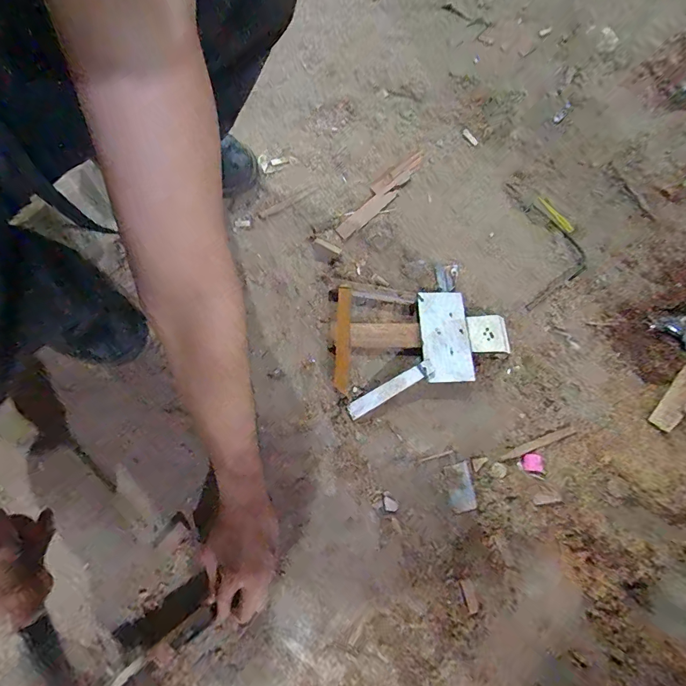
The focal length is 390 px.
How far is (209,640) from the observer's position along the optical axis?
443mm

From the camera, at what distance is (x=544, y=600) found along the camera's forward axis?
0.440 meters

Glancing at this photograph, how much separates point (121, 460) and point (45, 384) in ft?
0.454

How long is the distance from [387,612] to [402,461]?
0.553 ft

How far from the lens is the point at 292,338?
539mm

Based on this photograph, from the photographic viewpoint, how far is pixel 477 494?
0.488 metres

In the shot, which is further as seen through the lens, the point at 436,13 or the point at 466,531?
the point at 436,13

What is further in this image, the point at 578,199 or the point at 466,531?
the point at 578,199

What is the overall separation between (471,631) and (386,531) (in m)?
0.136

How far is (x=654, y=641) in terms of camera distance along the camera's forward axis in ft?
1.404

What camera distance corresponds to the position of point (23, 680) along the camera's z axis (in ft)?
1.438

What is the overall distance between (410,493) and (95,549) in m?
0.394

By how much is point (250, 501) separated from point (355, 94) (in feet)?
2.054

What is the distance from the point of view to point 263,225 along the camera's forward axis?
583 mm

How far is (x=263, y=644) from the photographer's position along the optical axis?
1.464 ft

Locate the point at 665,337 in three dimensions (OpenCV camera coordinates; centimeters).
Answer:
(42.8, -0.7, 51.6)

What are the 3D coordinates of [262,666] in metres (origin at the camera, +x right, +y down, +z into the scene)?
(-0.091, 0.368, 0.442)

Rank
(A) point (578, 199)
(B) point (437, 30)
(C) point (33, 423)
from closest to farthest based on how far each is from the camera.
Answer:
1. (C) point (33, 423)
2. (A) point (578, 199)
3. (B) point (437, 30)

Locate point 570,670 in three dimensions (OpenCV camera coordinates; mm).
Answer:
(246, 353, 420)

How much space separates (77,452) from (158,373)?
0.451 ft

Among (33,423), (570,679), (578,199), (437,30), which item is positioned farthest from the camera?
(437,30)

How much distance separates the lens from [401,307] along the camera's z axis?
0.544 metres

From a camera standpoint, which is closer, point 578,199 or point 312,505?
point 312,505
